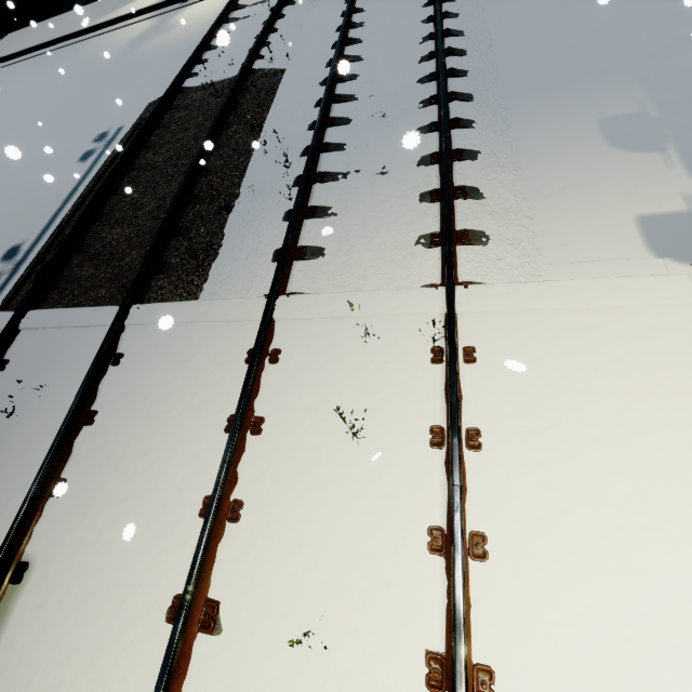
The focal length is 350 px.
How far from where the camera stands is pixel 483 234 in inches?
163

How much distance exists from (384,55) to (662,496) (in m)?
8.55

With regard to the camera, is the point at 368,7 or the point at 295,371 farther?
the point at 368,7

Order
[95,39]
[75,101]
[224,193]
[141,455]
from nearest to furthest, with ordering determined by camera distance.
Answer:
[141,455], [224,193], [75,101], [95,39]

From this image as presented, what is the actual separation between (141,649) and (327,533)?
69.1 inches

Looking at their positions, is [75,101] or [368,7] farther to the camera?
[75,101]

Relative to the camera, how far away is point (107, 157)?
8.44 meters

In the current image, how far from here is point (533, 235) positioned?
411 cm

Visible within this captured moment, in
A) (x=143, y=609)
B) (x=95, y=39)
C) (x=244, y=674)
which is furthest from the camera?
(x=95, y=39)

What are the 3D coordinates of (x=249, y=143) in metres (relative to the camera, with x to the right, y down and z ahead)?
(-1.94, -4.06, 6.92)

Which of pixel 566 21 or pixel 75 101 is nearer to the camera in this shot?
pixel 566 21

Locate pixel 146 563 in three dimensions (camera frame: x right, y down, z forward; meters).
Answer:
(-1.81, 1.98, 3.14)

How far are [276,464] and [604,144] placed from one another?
5794mm

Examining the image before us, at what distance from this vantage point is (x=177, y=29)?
1238 centimetres

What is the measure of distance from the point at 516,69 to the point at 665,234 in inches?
167

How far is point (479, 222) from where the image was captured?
4277 millimetres

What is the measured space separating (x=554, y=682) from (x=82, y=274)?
7.63m

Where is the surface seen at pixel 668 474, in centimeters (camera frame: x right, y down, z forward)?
(236, 94, 253)

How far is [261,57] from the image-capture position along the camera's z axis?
8.77 m

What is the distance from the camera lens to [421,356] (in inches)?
137

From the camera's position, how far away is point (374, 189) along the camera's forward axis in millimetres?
5035

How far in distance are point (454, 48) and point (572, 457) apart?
24.5ft

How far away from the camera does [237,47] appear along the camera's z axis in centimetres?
968
